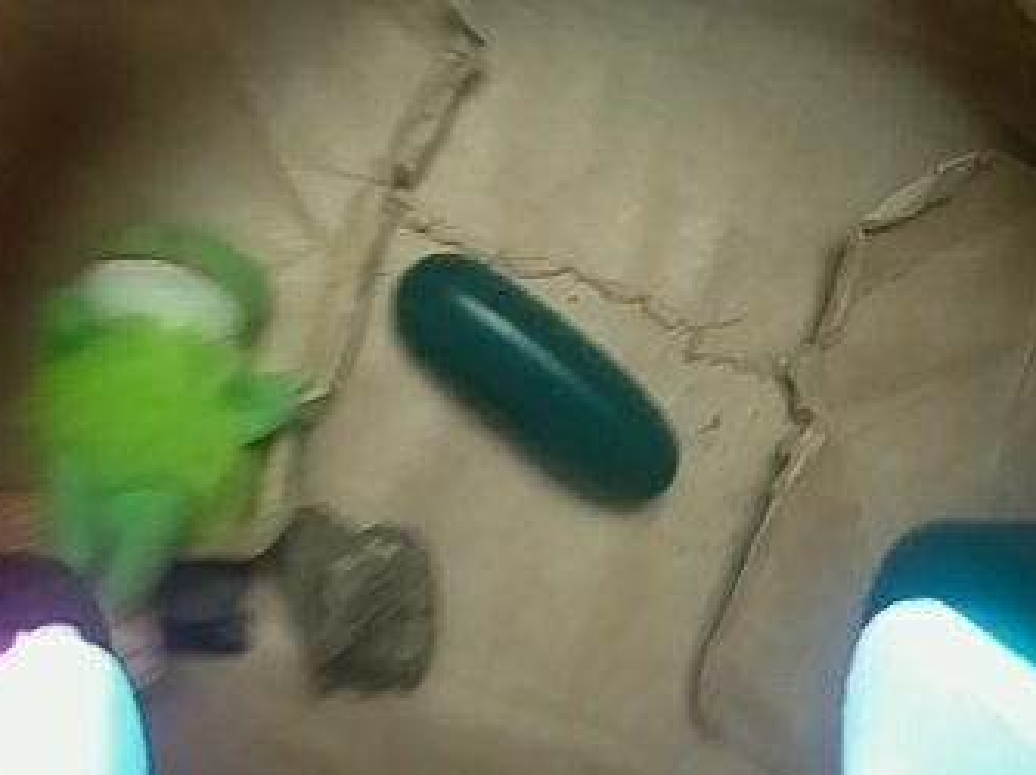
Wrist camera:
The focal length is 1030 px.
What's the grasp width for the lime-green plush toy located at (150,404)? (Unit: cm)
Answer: 6
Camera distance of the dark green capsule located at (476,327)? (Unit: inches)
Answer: 8
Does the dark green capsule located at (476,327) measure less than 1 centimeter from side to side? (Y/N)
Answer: N.
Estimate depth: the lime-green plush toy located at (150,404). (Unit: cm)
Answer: 18
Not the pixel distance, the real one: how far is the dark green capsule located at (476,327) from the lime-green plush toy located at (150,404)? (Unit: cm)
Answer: 7
